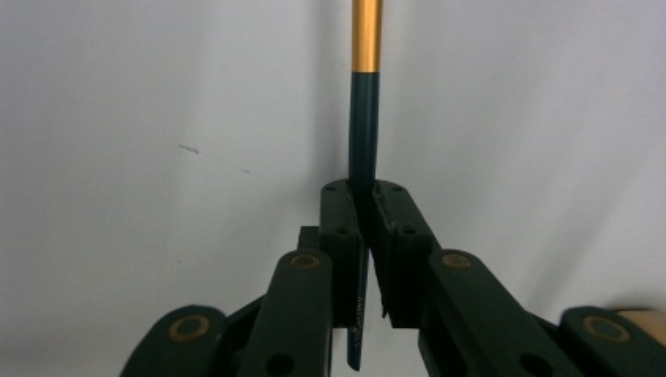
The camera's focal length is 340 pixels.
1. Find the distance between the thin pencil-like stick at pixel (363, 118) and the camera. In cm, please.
8.3
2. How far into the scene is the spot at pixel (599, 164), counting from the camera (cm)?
12.8
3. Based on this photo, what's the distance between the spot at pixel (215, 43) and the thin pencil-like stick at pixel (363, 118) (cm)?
5.2
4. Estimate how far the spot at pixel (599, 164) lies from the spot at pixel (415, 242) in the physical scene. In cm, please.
10.2
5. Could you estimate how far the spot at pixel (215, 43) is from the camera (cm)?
10.0
